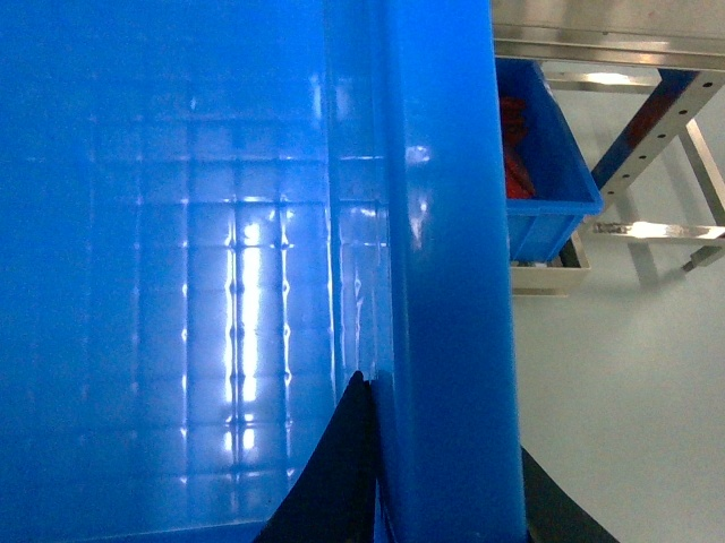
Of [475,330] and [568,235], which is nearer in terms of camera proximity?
[475,330]

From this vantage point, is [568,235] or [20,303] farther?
[568,235]

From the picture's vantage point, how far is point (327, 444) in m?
0.07

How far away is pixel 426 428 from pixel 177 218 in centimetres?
19.0

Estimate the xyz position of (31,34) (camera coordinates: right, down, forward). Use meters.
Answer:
(-0.173, -0.126, 0.231)

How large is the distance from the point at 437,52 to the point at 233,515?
205mm

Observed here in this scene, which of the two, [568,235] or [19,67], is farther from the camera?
[568,235]

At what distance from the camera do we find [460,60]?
0.07 m

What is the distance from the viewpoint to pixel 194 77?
0.751ft

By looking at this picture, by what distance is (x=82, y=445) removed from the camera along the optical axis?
0.653 feet

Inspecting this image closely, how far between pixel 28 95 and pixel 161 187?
0.279 ft

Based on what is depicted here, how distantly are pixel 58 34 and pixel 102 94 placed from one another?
0.134 ft

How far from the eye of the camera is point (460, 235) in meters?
0.06

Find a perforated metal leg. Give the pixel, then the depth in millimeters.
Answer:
[668, 126], 723 millimeters

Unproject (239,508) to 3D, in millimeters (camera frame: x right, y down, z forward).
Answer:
(-59, 101, 202)

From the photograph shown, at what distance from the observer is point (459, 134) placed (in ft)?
0.21

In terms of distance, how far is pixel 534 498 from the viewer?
0.202ft

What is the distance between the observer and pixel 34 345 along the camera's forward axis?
0.675ft
